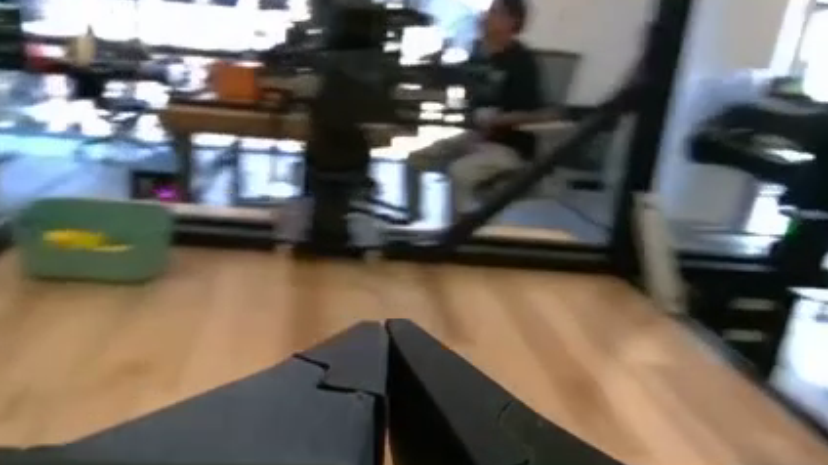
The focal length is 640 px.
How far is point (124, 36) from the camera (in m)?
4.150
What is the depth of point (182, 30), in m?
4.142
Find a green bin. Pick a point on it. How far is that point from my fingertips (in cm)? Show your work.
Where the fingertips would meet: pixel (381, 350), depth ≈ 11.0 cm
Green bin: pixel (88, 241), depth ≈ 67.0 cm
Forward = object depth − fingertip depth = 67.0 − 11.0 = 56.0 cm
Right of the fingertips ≈ -25.8 cm
Down from the fingertips ≈ -1.7 cm
Distance = √(forward² + right² + down²) = √(56.0² + (-25.8)² + (-1.7)²) = 61.7 cm
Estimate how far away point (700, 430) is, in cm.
45.7
